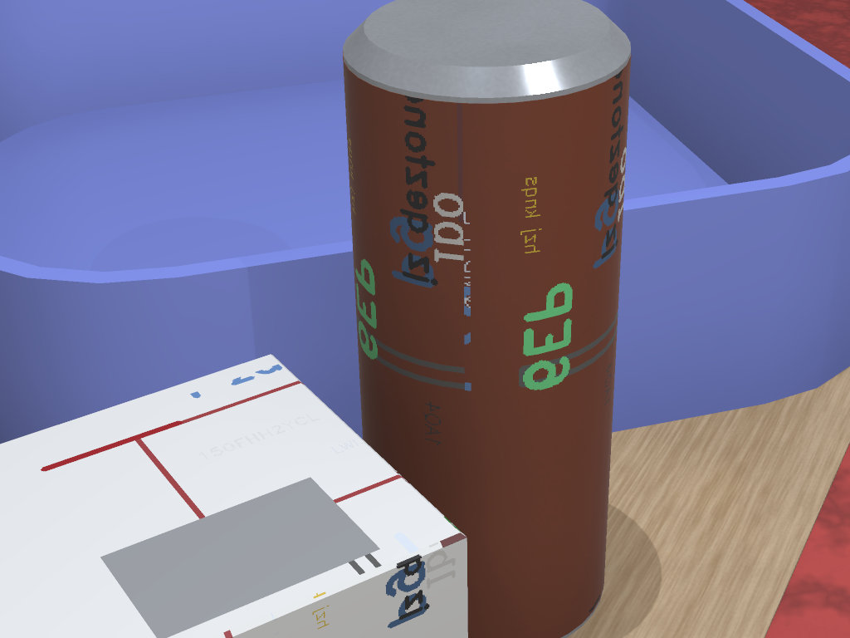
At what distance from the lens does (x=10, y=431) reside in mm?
362

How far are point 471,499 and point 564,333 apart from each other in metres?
0.040

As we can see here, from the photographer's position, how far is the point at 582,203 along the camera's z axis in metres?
0.262

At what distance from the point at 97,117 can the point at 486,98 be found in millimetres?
364

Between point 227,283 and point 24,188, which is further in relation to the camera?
point 24,188

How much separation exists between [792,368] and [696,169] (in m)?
0.144

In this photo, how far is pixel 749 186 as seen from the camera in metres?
0.365

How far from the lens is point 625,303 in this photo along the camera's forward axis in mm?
369

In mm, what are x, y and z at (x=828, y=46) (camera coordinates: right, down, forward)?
(178, -120, 643)

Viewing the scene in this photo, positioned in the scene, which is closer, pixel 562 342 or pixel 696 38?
pixel 562 342

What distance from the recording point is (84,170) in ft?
1.755

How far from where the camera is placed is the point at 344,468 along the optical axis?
0.251 metres

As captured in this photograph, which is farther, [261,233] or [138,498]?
[261,233]

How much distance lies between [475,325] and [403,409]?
0.027 meters

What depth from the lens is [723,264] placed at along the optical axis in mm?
371

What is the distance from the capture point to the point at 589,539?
1.006 feet

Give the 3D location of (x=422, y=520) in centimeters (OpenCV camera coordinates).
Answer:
(0.0, 3.3, 23.8)
